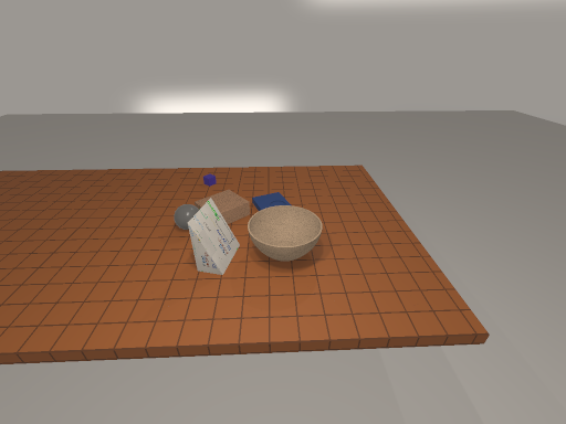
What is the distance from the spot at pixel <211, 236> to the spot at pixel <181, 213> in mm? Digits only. 150
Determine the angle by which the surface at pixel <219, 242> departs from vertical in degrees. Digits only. 25
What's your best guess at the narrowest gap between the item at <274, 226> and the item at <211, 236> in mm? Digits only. 56
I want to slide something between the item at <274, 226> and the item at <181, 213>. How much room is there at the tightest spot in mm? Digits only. 160
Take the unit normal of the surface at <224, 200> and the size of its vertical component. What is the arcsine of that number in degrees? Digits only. 90
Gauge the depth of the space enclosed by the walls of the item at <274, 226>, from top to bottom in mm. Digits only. 73
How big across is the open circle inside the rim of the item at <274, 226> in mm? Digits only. 157
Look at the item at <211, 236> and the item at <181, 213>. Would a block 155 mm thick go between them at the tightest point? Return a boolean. false
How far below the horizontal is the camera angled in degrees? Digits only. 32
